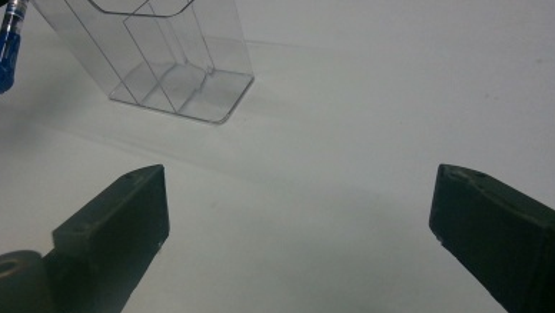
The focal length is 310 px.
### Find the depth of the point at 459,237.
84 mm

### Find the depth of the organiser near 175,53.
187 mm

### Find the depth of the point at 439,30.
258 mm

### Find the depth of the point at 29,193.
224 mm

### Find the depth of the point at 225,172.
206 mm

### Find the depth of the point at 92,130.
256 mm

